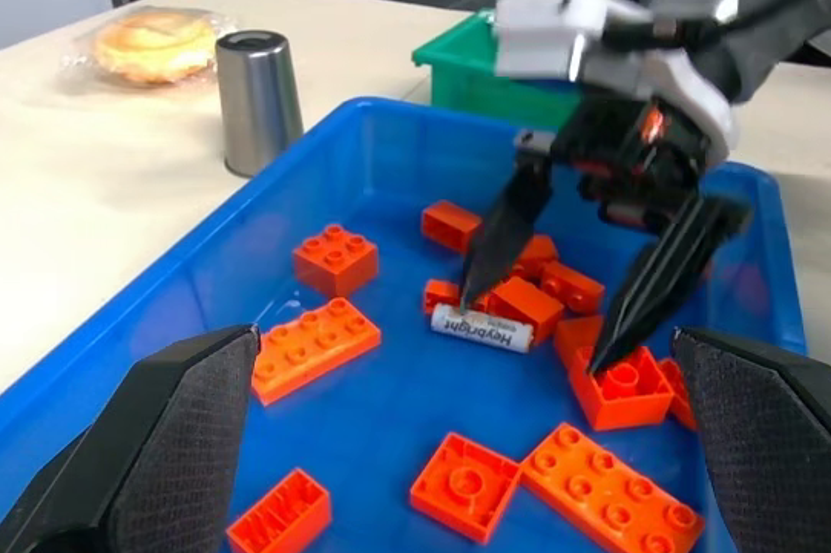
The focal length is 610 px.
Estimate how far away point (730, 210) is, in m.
0.217
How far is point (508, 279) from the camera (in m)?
0.301
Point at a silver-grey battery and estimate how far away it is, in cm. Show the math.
Position in the image: (255, 74)
Endpoints: (221, 106), (298, 98)
Span in pixels = √((298 − 221)² + (106 − 98)²) = 77 px
Actual span ≈ 4.9 cm
Distance = focal length × actual span / span in pixels = 610 × 4.9 / 77 = 38.8 cm
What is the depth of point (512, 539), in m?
0.206
